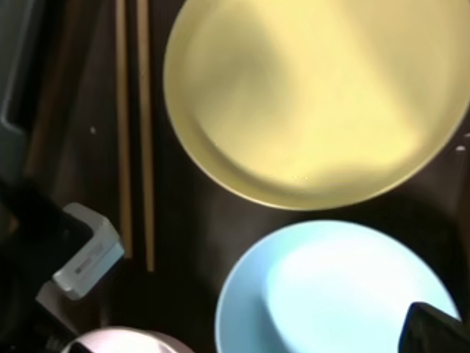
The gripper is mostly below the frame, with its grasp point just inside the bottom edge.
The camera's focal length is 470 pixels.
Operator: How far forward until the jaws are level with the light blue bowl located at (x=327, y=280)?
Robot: 15.4 cm
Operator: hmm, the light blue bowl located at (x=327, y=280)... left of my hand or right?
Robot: right
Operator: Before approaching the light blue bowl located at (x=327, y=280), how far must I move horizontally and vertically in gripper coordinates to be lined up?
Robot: right 9.6 cm, down 10.3 cm
